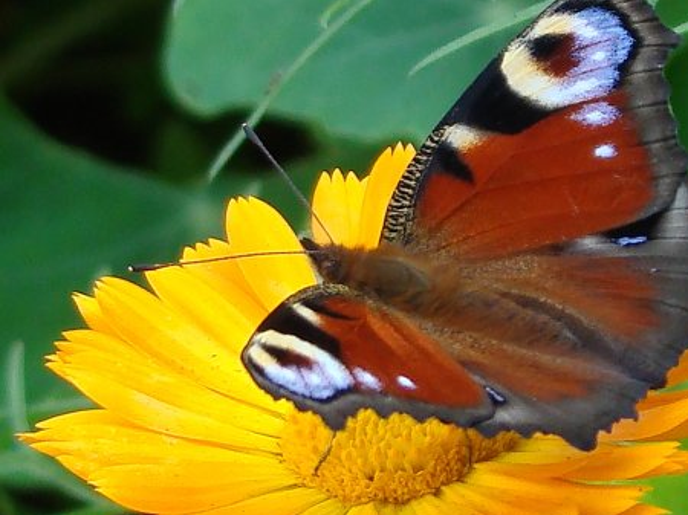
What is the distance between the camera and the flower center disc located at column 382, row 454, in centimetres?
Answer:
It's about 19.4 cm away.
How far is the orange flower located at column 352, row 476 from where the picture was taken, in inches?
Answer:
The camera is 7.6 in from the orange flower located at column 352, row 476.
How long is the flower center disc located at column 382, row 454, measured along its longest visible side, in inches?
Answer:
Somewhere around 0.8 in.
